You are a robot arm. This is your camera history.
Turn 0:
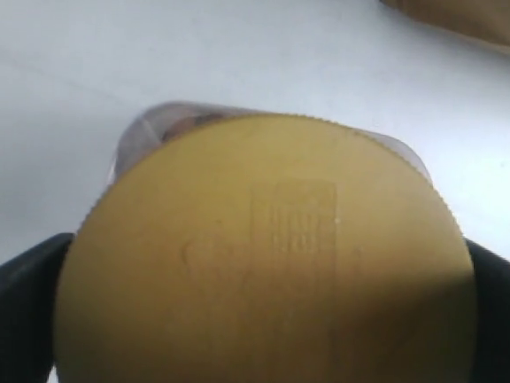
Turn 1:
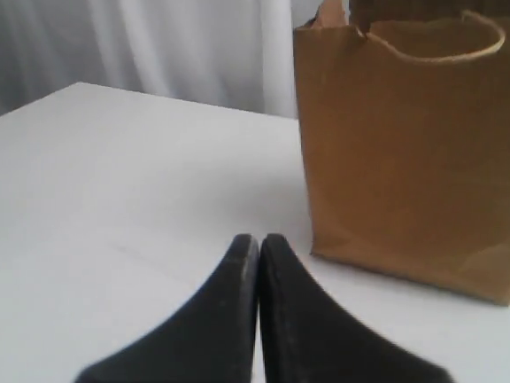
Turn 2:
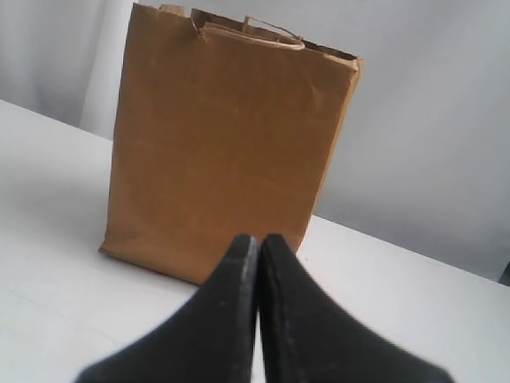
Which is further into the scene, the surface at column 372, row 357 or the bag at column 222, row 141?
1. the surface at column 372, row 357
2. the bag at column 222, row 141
2. the bag at column 222, row 141

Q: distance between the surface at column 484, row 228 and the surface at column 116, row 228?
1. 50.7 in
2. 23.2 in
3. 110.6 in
2. 23.2 in

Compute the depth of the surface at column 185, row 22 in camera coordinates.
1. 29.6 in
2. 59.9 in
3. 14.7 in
3. 14.7 in

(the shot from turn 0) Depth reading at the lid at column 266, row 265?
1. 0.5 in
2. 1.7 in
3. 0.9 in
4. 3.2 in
4. 3.2 in

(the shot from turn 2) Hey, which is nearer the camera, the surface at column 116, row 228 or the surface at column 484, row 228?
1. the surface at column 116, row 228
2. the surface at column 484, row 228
1. the surface at column 116, row 228

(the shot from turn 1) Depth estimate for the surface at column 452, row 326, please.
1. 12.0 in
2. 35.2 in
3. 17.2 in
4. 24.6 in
3. 17.2 in

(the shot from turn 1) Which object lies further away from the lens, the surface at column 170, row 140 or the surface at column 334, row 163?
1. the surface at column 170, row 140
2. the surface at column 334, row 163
1. the surface at column 170, row 140

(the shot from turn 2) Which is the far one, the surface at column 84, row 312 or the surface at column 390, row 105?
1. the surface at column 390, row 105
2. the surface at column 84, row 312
1. the surface at column 390, row 105

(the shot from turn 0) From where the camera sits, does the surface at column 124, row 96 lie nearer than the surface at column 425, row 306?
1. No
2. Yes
1. No

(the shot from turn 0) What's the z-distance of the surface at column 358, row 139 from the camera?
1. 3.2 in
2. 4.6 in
1. 3.2 in

